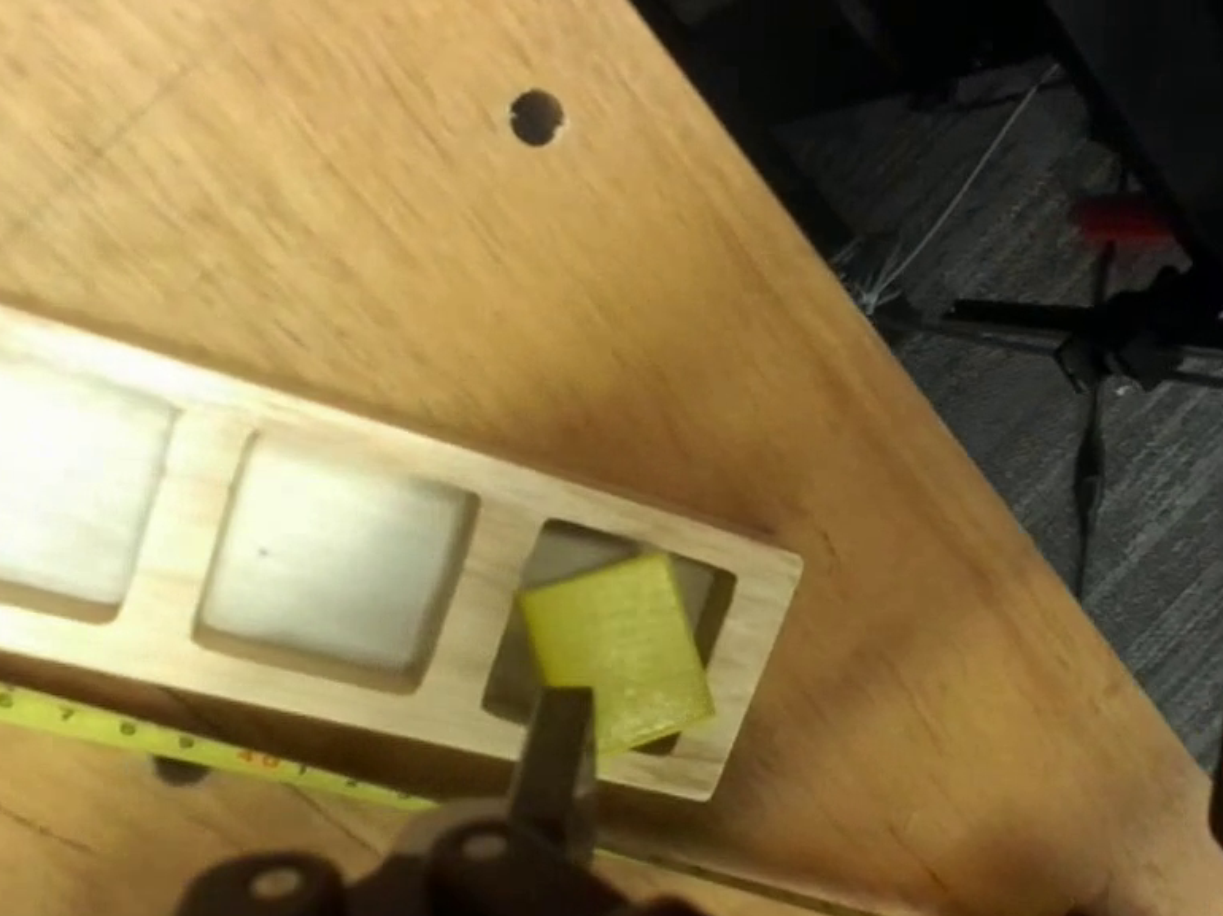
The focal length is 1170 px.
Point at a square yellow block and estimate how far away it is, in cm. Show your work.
Position in the image: (605, 616)
Opposite edges: (591, 572), (645, 743)
Span in the image = √((645 − 591)² + (743 − 572)²) = 179 px
Actual span ≈ 3.2 cm
Depth = focal length × actual span ÷ span in the image = 1170 × 3.2 ÷ 179 = 20.9 cm
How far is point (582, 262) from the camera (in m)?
0.209
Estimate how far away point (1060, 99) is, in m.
1.172
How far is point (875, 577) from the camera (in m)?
0.243
